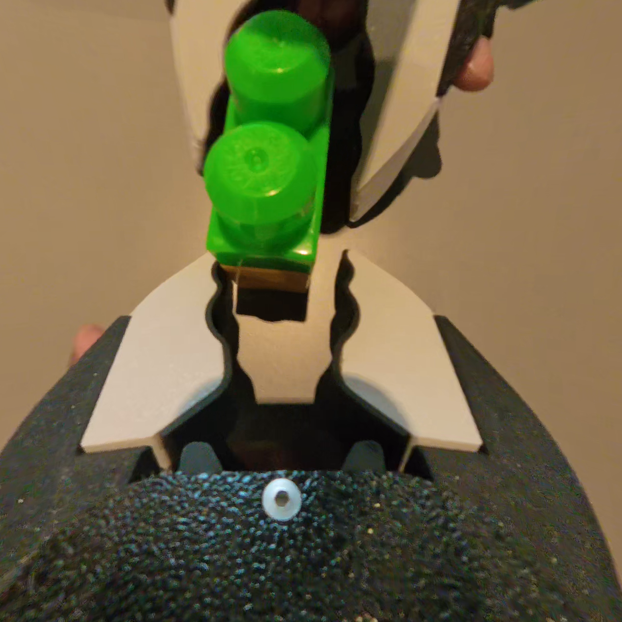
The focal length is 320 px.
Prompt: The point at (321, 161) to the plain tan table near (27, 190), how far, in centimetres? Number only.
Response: 14.8

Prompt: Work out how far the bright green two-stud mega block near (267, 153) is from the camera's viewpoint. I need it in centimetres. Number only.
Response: 6.9

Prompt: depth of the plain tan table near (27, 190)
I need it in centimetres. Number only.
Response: 13.8

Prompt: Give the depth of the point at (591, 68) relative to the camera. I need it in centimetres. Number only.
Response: 16.7

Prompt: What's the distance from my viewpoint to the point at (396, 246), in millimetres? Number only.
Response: 150

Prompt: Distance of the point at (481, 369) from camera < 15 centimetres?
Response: yep

